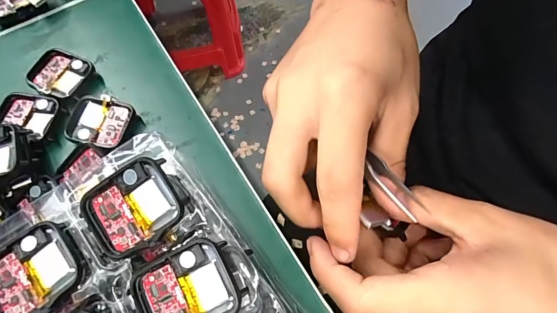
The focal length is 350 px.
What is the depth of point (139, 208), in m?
0.163
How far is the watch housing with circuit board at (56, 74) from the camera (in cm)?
26.2
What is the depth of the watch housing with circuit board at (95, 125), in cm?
24.6
